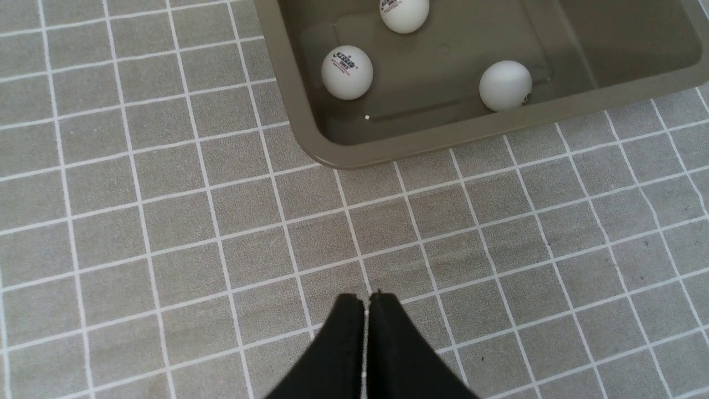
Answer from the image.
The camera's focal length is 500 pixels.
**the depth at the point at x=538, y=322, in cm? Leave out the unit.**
37

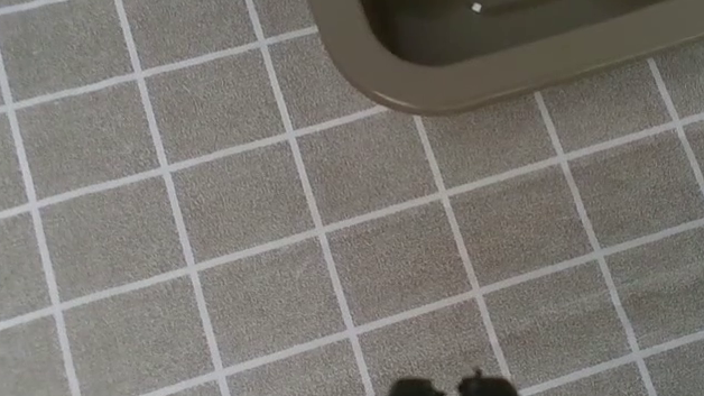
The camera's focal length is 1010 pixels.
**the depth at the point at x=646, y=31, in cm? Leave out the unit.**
30

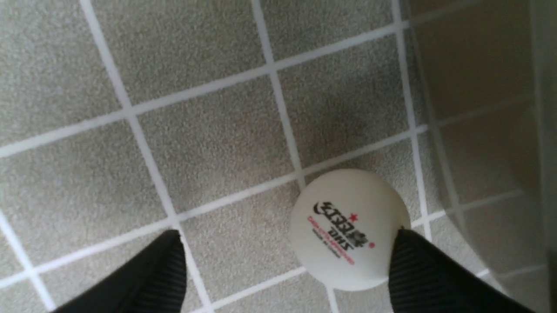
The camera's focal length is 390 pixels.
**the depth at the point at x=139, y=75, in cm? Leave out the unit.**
12

